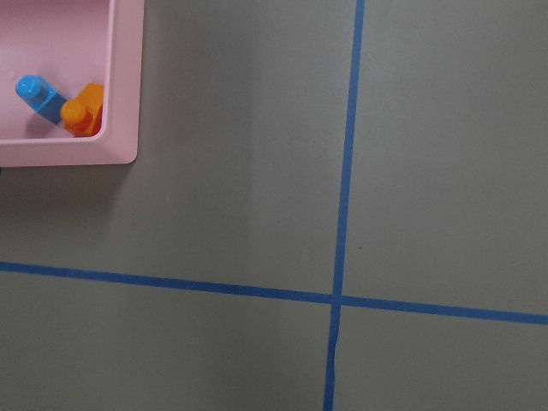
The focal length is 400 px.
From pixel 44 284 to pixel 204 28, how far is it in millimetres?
342

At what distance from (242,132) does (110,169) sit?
155 mm

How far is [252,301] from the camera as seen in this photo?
41.5 cm

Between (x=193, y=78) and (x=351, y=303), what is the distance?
311mm

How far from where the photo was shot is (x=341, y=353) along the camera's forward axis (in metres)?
0.404

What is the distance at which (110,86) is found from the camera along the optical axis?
360 millimetres

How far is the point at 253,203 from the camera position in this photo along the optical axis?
434 mm

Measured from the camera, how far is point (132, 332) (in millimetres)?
411

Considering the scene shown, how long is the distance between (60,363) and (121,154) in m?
0.224

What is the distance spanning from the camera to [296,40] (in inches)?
18.54

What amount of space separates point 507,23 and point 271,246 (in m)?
0.385

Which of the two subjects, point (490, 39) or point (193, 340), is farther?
point (490, 39)

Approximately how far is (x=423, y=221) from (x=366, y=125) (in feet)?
0.406

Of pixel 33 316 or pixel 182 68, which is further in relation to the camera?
pixel 182 68

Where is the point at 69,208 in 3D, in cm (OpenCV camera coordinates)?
(-22.7, 0.5, 43.8)

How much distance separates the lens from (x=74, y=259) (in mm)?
427

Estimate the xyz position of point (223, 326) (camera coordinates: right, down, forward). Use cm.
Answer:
(-5.4, 12.7, 41.1)

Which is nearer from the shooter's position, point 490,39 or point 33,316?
point 33,316

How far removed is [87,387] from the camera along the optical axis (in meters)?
0.402

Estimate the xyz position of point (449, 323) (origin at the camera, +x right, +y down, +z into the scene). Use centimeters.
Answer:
(17.9, 12.2, 40.7)

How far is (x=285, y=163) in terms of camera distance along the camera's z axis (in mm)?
442
